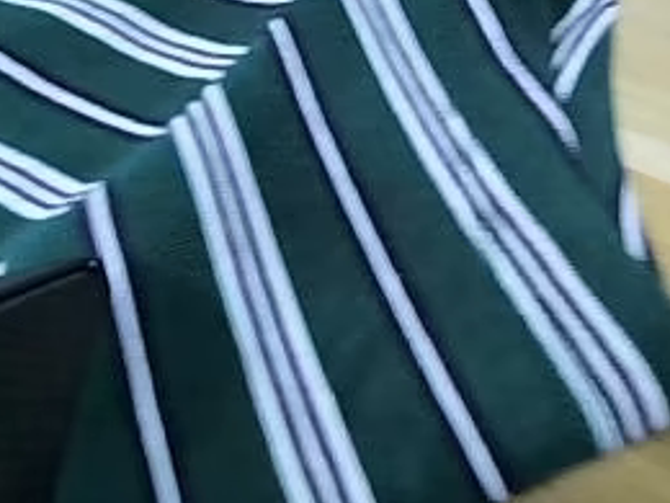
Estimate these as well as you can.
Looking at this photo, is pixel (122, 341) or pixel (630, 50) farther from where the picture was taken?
Pixel (630, 50)
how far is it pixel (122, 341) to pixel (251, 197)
Approximately 1 inch
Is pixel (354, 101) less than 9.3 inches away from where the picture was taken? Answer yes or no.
Yes
